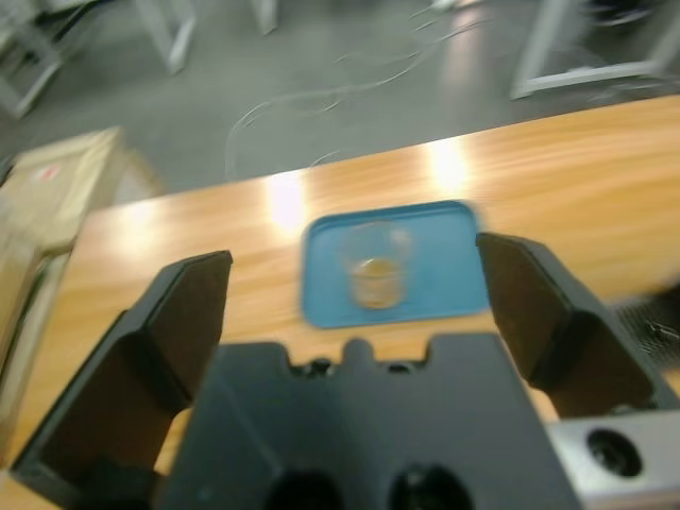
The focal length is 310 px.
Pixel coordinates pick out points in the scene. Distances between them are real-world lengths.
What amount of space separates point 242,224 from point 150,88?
8.117 feet

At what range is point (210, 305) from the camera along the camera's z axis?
10.2 cm

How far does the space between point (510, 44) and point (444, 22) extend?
1.645 ft

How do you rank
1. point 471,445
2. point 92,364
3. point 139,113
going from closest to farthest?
point 471,445
point 92,364
point 139,113

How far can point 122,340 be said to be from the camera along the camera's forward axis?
70 mm

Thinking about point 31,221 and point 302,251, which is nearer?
point 302,251

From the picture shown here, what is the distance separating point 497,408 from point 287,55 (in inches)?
104.67

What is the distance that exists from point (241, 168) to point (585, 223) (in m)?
1.617

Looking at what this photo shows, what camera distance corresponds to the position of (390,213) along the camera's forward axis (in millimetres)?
437

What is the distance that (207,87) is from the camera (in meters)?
2.107

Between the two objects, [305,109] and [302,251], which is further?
[305,109]

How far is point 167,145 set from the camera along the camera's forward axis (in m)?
1.857

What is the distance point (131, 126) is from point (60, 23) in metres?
1.933

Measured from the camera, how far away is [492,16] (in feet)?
6.781

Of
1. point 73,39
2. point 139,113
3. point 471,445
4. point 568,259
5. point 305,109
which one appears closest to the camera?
point 471,445

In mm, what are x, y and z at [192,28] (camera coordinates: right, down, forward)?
(-1290, -2068, 2598)

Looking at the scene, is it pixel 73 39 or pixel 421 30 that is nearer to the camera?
pixel 421 30

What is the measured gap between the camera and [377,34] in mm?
2148

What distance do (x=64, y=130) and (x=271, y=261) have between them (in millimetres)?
2677

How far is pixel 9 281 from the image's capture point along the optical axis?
1.853 feet

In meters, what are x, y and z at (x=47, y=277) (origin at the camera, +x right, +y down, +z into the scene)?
(-0.598, 0.004, 0.618)

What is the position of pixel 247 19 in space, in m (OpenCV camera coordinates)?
(-0.815, -2.084, 2.541)

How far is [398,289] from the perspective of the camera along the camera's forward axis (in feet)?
1.230
